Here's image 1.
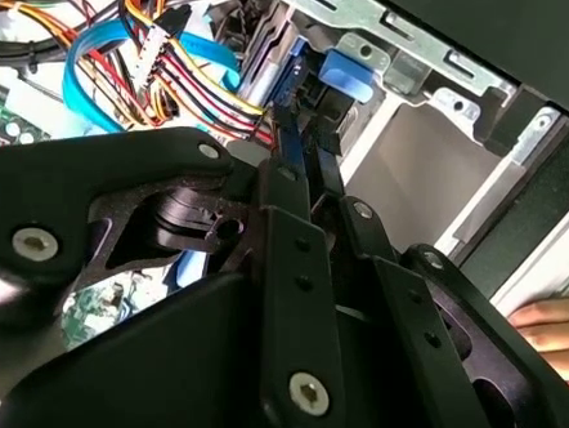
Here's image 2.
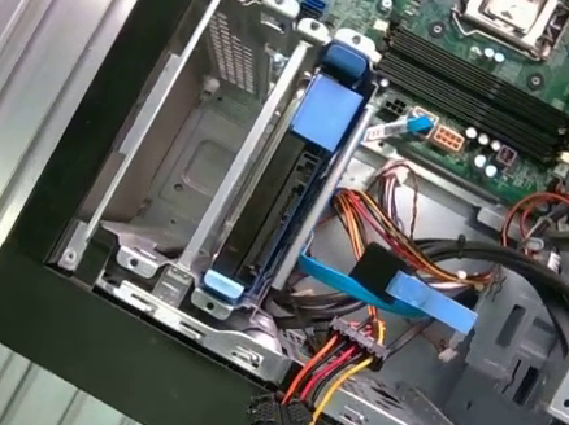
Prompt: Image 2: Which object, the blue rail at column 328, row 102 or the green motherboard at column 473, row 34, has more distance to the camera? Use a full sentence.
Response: Depth comparison of the blue rail at column 328, row 102 and the green motherboard at column 473, row 34: the farther is the green motherboard.

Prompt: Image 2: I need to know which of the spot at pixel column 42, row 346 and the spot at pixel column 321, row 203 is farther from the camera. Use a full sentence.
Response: Of the spot at pixel column 42, row 346 and the spot at pixel column 321, row 203, the one farther from the camera is the spot at pixel column 321, row 203.

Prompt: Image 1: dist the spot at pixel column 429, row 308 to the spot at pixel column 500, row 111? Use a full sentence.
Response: Taking depth into account, the spot at pixel column 429, row 308 and the spot at pixel column 500, row 111 are 0.089 meters apart.

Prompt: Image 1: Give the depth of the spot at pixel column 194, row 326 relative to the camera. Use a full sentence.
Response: From the lens, the spot at pixel column 194, row 326 is about 0.075 meters away.

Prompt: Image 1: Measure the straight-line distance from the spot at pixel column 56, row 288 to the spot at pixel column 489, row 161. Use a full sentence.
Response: Going straight from the spot at pixel column 56, row 288 to the spot at pixel column 489, row 161 covers 0.154 meters.

